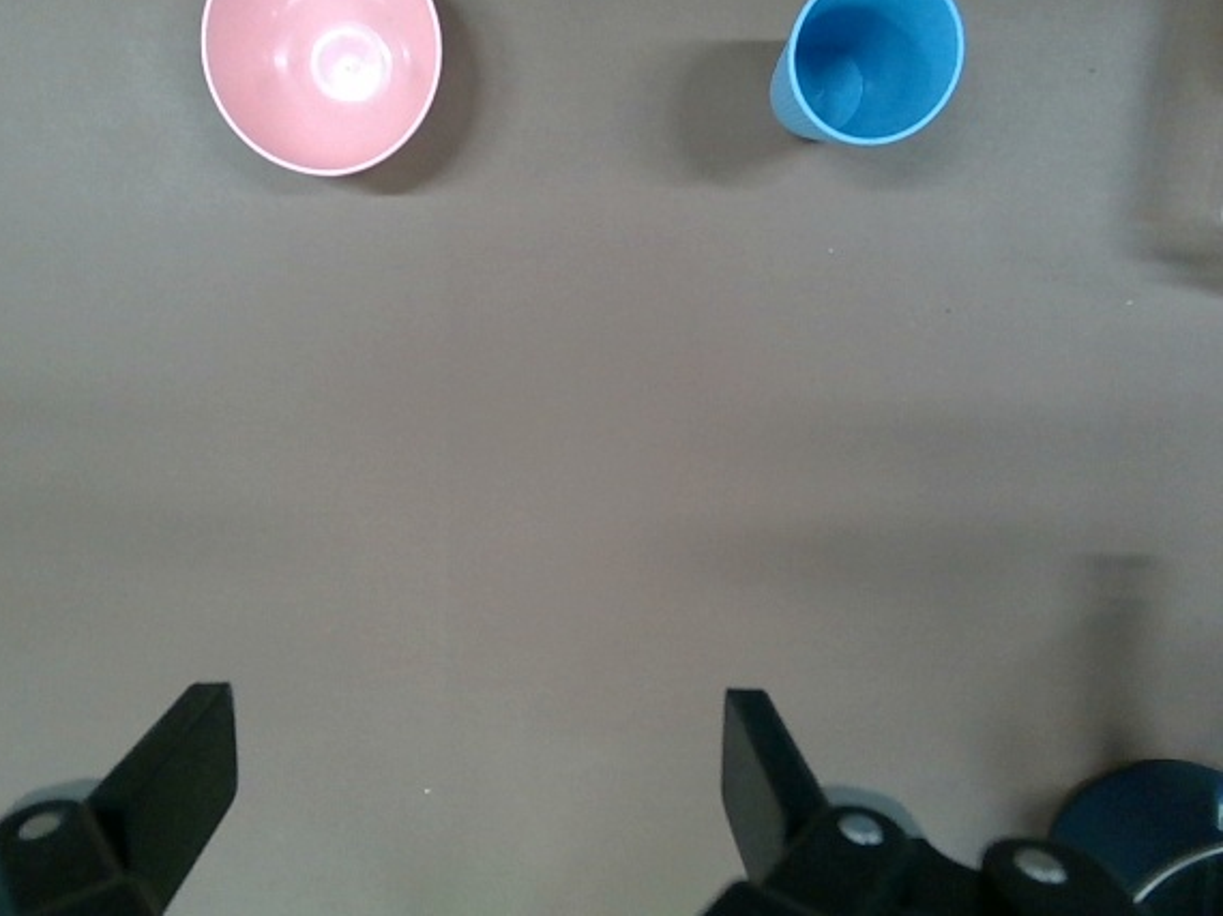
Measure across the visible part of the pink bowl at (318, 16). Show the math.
Actual size ~ 13.4 cm
Edge pixels: (202, 46), (440, 46)
Size in pixels = 440 - 202 = 238 px
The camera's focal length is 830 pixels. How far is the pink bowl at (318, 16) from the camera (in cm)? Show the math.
Depth = focal length * actual size / size in pixels = 830 * 13.4 / 238 = 46.7 cm
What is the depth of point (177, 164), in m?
0.530
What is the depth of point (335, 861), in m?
0.626
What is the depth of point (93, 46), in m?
0.519
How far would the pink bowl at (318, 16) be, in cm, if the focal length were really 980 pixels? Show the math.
Depth = focal length * actual size / size in pixels = 980 * 13.4 / 238 = 55.2 cm
